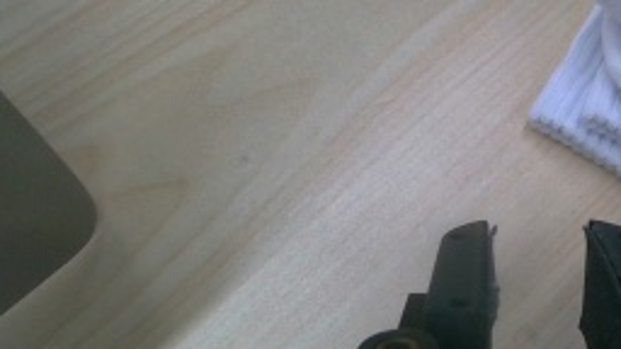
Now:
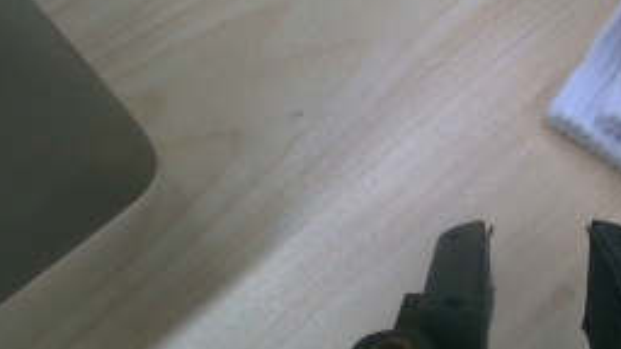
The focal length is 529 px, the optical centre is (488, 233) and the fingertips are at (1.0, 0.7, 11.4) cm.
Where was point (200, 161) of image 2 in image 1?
[142, 211]
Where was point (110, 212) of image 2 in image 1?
[47, 268]
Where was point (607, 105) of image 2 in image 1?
[588, 105]
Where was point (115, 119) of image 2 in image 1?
[52, 174]
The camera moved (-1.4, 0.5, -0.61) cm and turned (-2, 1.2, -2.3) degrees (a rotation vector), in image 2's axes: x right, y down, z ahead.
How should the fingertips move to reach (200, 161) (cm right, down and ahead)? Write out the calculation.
Same point in image 1: (142, 211)
Lens distortion: small
With the camera's turn undone = (142, 211) rotated by (2, -1.2, 2.3) degrees = (127, 178)
Shift in x = 127 - 200 = -73 px
Pixels from centre = 127 - 488 = -361 px
Depth = (focal length × move right - pixels from centre × move ahead) / shift = (529 × (-1.4) - (-361) × (-0.61)) / (-73) = (-740.6 - 220.21) / (-73) = -960.81 / (-73) = 13.2 cm
Right of the camera = (x - centre x) × depth / focal length = (200 - 488) × 13.2 / 529 = -7.2 cm
Down from the camera = (y - centre y) × depth / focal length = (161 - 233) × 13.2 / 529 = -1.8 cm
Offset = (right, down, depth) - fingertips = (-7.2, -1.8, 13.2) - (1.0, 0.7, 11.4) = (-8.2, -2.5, 1.8) cm
Would the fingertips close on that exact spot? no
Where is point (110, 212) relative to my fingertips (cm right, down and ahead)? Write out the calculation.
Same point in image 1: (47, 268)
Lens distortion: small
With the camera's turn undone = (47, 268) rotated by (2, -1.2, 2.3) degrees = (28, 232)
Shift in x = 28 - 110 = -82 px
Pixels from centre = 28 - 488 = -460 px
Depth = (focal length × move right - pixels from centre × move ahead) / shift = (529 × (-1.4) - (-460) × (-0.61)) / (-82) = (-740.6 - 280.6) / (-82) = -1021.2 / (-82) = 12.5 cm
Right of the camera = (x - centre x) × depth / focal length = (110 - 488) × 12.5 / 529 = -8.9 cm
Down from the camera = (y - centre y) × depth / focal length = (212 - 233) × 12.5 / 529 = -0.5 cm
Offset = (right, down, depth) - fingertips = (-8.9, -0.5, 12.5) - (1.0, 0.7, 11.4) = (-9.9, -1.2, 1.1) cm
Would the fingertips close on that exact spot? no
